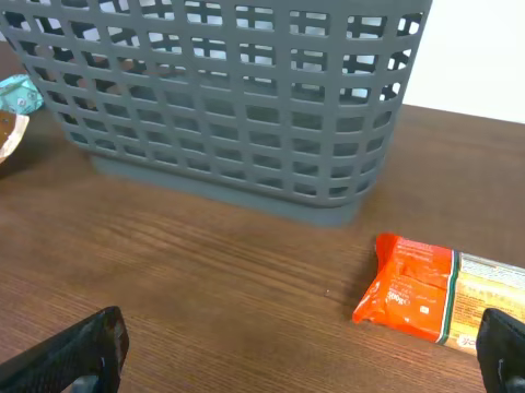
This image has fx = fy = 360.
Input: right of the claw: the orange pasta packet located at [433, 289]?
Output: yep
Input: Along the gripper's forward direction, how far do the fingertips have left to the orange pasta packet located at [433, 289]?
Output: 13.4 cm
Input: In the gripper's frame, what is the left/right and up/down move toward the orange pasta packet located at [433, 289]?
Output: right by 9.4 cm; down by 9.7 cm
